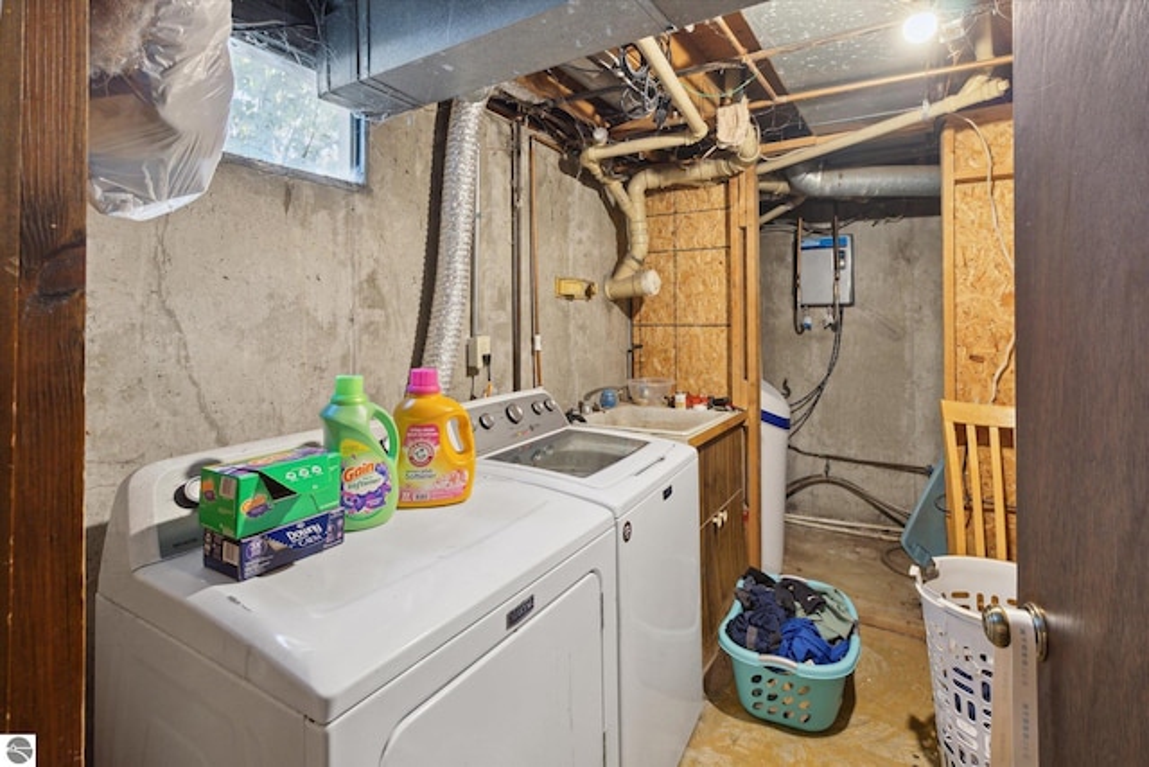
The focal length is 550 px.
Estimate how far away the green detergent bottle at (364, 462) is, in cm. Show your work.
Endpoints: (342, 375), (381, 525)
True size: about 29.9 cm
Size in the image = sqrt((381 - 342)^2 + (525 - 375)^2) = 155 px
Distance = focal length * true size / size in the image = 550 * 29.9 / 155 = 106.1 cm
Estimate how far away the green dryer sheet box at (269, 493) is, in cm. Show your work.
Endpoints: (197, 508), (341, 478)
True size: about 23.1 cm
Size in the image = sqrt((341 - 197)^2 + (508 - 478)^2) = 147 px
Distance = focal length * true size / size in the image = 550 * 23.1 / 147 = 86.4 cm
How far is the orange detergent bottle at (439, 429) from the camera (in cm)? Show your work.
Endpoints: (429, 367), (437, 507)
True size: about 30.7 cm
Size in the image = sqrt((437 - 429)^2 + (507 - 367)^2) = 140 px
Distance = focal length * true size / size in the image = 550 * 30.7 / 140 = 120.6 cm
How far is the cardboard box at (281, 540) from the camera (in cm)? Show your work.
Endpoints: (202, 558), (344, 535)
True size: about 22.2 cm
Size in the image = sqrt((344 - 202)^2 + (558 - 535)^2) = 144 px
Distance = focal length * true size / size in the image = 550 * 22.2 / 144 = 84.8 cm
